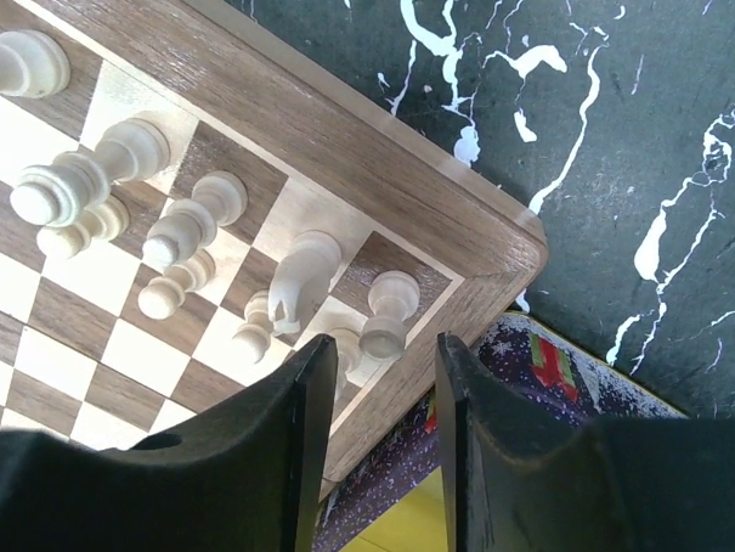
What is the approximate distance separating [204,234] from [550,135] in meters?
0.111

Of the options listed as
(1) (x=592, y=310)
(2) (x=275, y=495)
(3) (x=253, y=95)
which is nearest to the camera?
(2) (x=275, y=495)

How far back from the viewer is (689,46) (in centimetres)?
14.6

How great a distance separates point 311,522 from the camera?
12.2cm

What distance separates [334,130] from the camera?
15.5cm

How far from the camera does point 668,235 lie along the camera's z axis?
6.89 inches

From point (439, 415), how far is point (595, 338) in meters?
0.092

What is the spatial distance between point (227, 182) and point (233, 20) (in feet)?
0.153

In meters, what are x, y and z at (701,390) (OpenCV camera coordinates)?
(0.138, 0.047, 0.205)

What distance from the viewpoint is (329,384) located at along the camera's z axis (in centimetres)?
15.2

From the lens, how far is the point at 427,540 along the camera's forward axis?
27.9 cm

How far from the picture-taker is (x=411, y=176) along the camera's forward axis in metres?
0.158

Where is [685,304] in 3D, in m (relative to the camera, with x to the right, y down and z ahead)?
(0.119, 0.011, 0.187)

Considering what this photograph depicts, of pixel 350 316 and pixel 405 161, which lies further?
pixel 350 316

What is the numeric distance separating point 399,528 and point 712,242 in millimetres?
206

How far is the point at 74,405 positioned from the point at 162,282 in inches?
4.32

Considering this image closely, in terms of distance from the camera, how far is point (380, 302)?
174 mm

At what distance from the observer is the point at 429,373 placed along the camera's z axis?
7.62 inches

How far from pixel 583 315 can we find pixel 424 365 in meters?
0.065

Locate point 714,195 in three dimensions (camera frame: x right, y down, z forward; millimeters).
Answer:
(115, -27, 165)

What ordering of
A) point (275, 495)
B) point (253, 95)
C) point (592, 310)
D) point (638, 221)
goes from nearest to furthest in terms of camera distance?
point (275, 495) → point (253, 95) → point (638, 221) → point (592, 310)

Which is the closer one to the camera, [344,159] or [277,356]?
[344,159]

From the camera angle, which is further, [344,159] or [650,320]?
[650,320]
